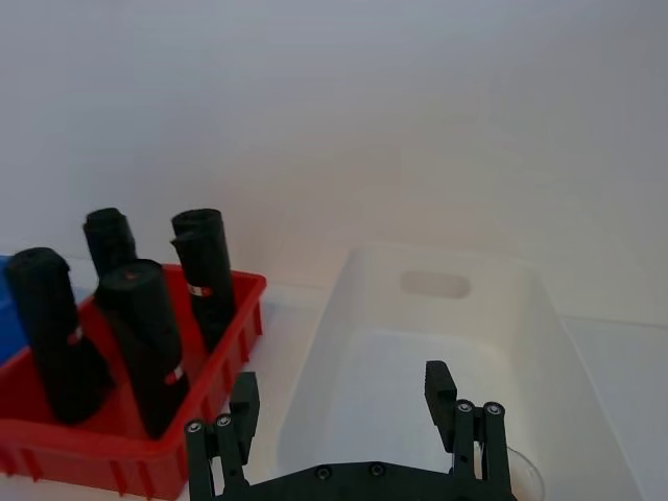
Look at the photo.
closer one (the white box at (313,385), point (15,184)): The white box at (313,385)
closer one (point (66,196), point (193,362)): Point (193,362)
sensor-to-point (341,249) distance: 21.8 inches
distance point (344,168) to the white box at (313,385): 10.9 inches
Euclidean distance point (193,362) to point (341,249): 9.1 inches
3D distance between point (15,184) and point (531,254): 28.5 inches
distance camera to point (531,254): 19.9 inches
